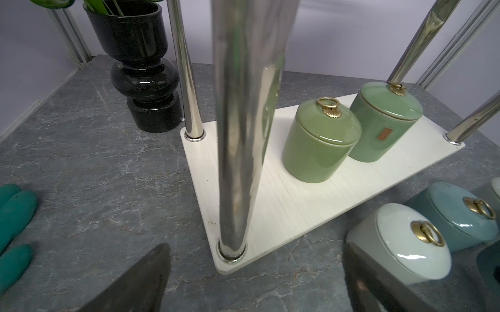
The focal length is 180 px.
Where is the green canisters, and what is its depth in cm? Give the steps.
Location: (319, 143)
Edges: (293, 121), (345, 159)
Size in pixels = sqrt((345 - 293)**2 + (159 - 121)**2) = 64 px
True size ~ 7.0 cm
Distance = focal length * true size / size in pixels = 180 * 7.0 / 64 = 19.7 cm
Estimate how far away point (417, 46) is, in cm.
33.0
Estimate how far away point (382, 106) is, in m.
0.22
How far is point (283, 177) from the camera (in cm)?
23.3
